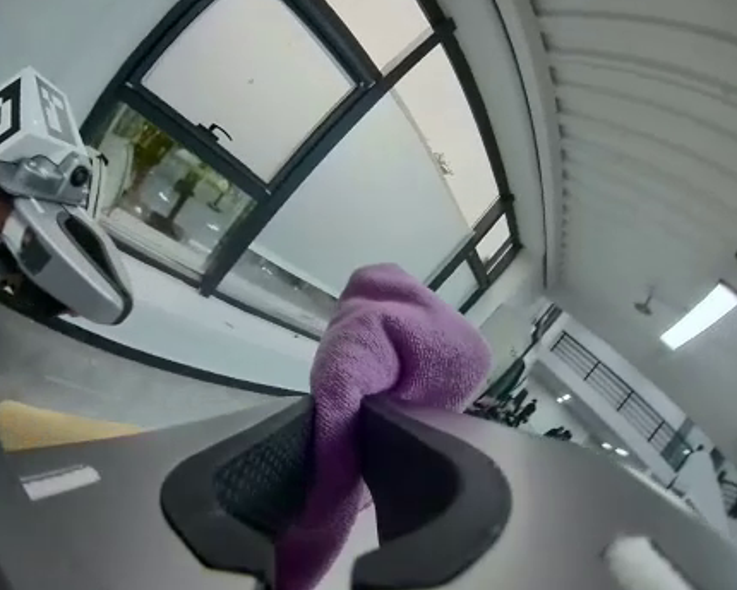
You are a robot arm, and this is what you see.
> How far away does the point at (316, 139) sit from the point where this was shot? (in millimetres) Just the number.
1166
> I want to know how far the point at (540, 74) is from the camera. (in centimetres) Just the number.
113.2
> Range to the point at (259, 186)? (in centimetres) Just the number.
116.5
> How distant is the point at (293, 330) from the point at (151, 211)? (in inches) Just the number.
47.8
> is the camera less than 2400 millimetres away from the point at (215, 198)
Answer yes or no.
Yes
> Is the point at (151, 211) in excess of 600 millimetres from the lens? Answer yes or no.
Yes
